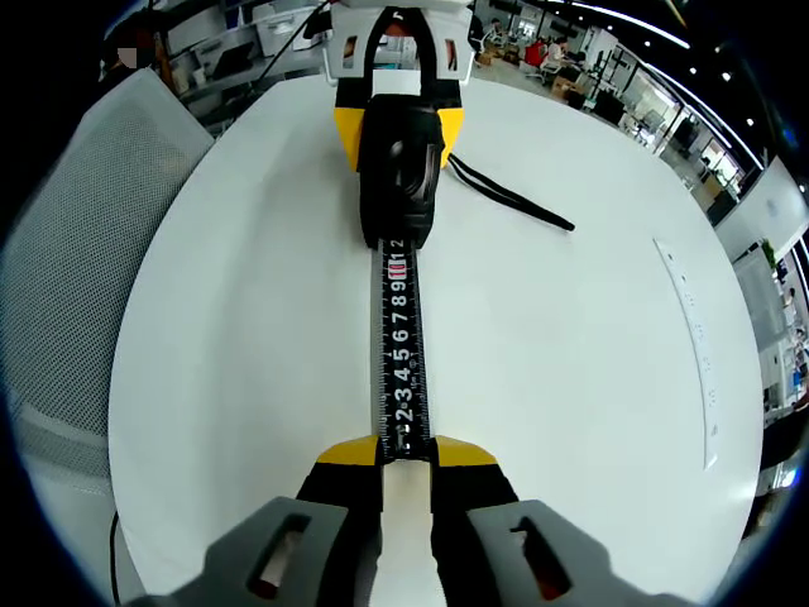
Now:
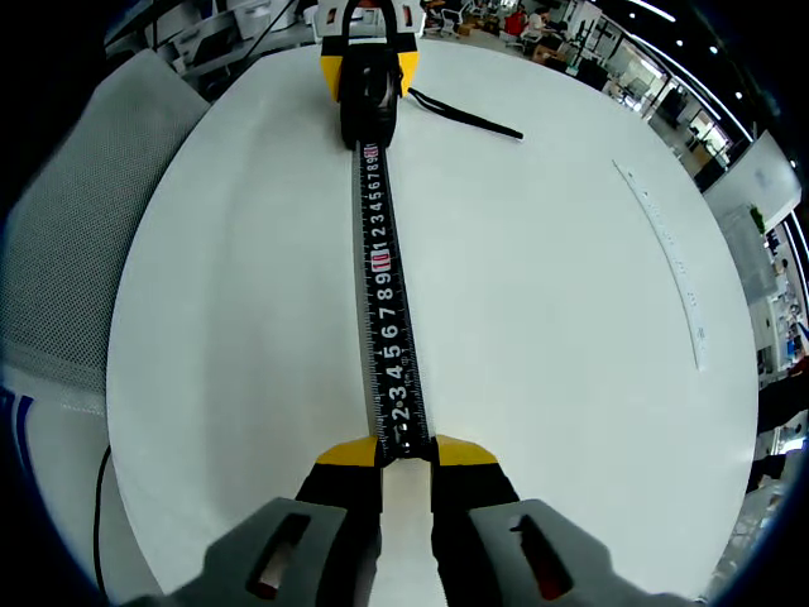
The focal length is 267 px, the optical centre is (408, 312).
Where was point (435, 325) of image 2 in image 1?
hidden
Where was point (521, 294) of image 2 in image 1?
[555, 454]
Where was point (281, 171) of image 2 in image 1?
[284, 271]
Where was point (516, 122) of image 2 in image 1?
[563, 199]
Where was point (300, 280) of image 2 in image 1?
[314, 442]
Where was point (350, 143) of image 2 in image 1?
[371, 240]
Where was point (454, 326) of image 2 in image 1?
hidden
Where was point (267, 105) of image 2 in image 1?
[273, 154]
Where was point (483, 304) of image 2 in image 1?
[515, 472]
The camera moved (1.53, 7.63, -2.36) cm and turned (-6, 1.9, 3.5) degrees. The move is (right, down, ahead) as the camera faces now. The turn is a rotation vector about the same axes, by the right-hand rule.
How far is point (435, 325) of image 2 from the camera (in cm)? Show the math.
In image 1: hidden, so can't triangulate
Depth by eye ≈ 14.6 cm
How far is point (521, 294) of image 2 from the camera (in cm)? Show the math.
In image 1: (555, 454)
Lens distortion: too large to triangulate
Depth by eye ≈ 15.8 cm
